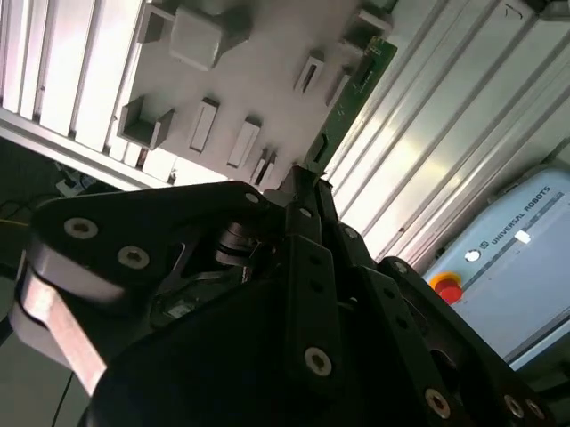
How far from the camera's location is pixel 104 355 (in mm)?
61

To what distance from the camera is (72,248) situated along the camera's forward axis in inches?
2.60

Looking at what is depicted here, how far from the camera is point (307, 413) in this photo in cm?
6.0

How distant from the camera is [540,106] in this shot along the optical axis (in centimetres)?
35.0

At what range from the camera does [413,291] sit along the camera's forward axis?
0.112 m

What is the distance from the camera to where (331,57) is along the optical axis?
0.329m

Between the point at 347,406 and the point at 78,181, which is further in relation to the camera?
the point at 78,181

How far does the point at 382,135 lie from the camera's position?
1.228 feet

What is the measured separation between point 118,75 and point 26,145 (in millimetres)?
148

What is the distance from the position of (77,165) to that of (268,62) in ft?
0.836

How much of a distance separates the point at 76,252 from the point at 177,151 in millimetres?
337

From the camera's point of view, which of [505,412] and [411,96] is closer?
[505,412]

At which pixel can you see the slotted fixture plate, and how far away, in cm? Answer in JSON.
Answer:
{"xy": [259, 80], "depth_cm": 34.2}

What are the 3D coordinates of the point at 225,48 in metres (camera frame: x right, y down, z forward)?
(-0.038, -0.109, 0.233)

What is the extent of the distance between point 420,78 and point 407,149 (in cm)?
7.4

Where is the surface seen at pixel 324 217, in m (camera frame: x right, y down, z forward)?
(0.015, 0.002, 0.133)

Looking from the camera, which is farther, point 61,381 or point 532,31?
point 61,381

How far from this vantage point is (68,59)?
13.68 inches
